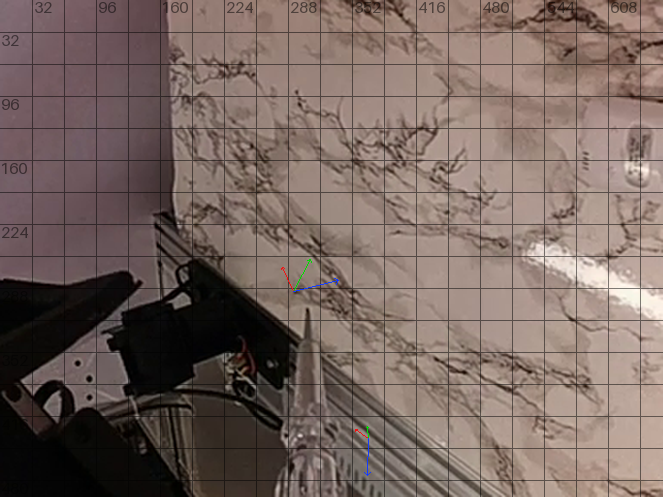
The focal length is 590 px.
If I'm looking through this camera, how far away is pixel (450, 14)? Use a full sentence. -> The depth of pixel (450, 14) is 32.2 centimetres.
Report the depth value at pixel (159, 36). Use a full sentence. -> Pixel (159, 36) has a depth from the camera of 67.7 centimetres.
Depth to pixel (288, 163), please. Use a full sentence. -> The scene depth at pixel (288, 163) is 49.3 centimetres.
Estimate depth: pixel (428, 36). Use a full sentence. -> The camera sees pixel (428, 36) at a depth of 34.1 centimetres.
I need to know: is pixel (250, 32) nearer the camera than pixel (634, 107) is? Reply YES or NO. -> NO
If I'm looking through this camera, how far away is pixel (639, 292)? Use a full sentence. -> The estimated depth of pixel (639, 292) from the camera is 27.4 centimetres.
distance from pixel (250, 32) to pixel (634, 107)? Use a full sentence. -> The direct distance between pixel (250, 32) and pixel (634, 107) works out to 34.6 centimetres.
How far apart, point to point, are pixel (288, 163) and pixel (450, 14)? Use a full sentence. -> In the real scene, pixel (288, 163) and pixel (450, 14) are separated by 21.2 centimetres, point to point.
